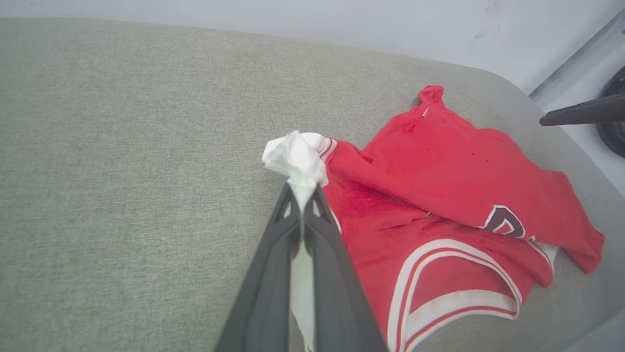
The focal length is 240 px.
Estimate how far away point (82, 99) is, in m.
0.23
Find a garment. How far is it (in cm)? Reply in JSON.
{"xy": [459, 218], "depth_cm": 22.1}
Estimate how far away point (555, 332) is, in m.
0.21
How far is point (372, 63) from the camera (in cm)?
41.5
